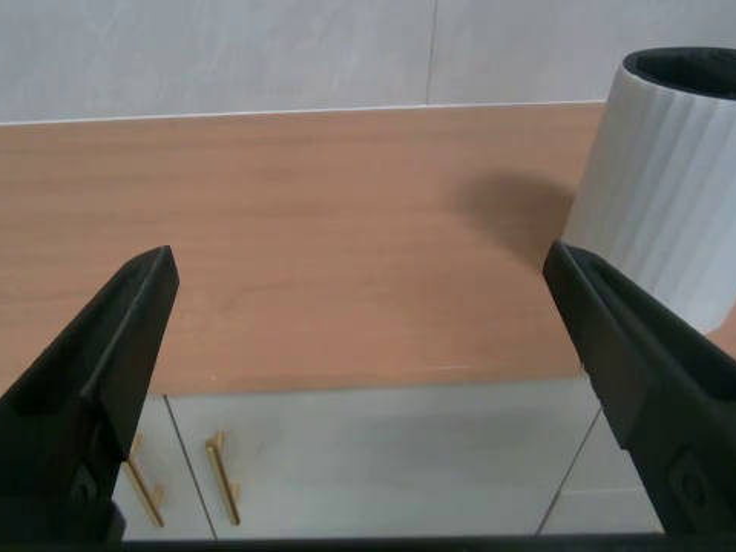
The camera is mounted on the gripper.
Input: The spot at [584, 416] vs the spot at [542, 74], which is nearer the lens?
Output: The spot at [584, 416].
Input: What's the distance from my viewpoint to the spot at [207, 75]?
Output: 77.4 cm.
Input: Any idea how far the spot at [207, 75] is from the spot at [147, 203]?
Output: 30.0 cm.
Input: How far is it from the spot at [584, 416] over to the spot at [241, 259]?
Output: 35.9 cm.
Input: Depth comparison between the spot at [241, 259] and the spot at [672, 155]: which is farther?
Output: The spot at [241, 259].
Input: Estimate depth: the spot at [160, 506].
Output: 49.5 cm.
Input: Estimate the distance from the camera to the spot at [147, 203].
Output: 58.1 cm.
